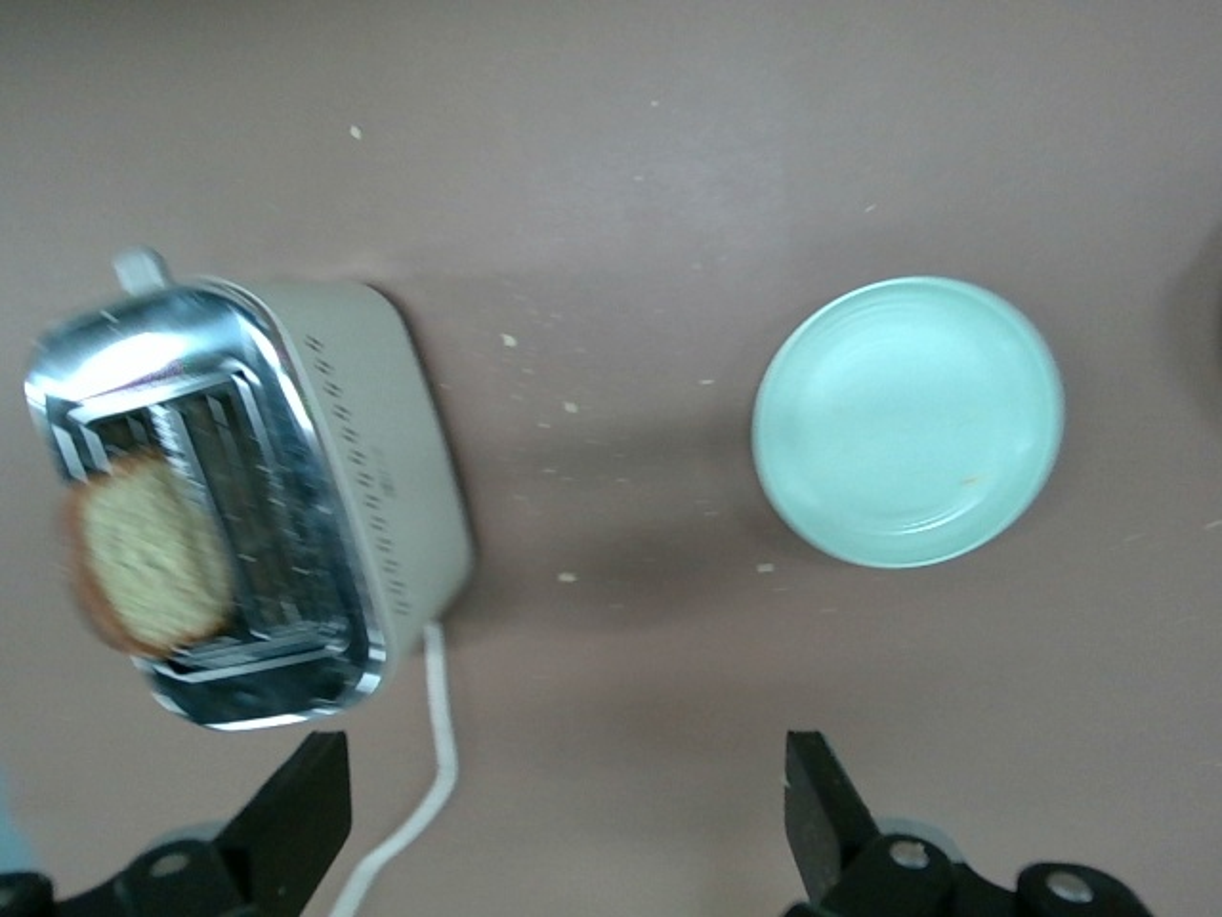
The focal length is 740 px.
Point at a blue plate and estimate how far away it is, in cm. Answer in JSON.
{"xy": [905, 434], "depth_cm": 50.7}
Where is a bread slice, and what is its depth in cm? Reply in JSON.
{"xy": [149, 564], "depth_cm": 38.0}
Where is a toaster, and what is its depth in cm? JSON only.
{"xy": [277, 392], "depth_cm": 37.2}
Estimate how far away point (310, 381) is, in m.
0.385
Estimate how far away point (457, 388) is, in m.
0.546
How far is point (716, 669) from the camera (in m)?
0.576
